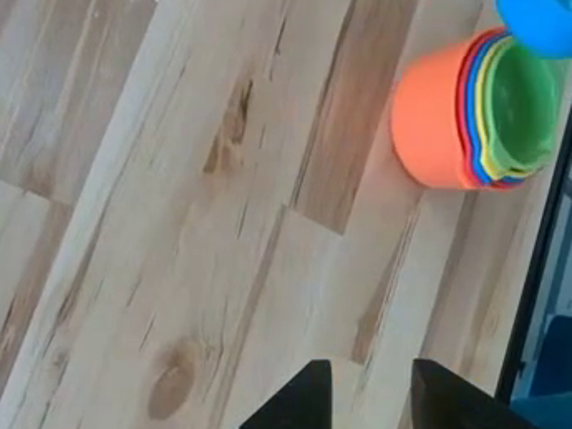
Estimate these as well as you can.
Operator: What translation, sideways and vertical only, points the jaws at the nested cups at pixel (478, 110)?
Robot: right 0.063m / up 0.050m
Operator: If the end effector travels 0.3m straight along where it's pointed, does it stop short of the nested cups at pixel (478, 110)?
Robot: nope
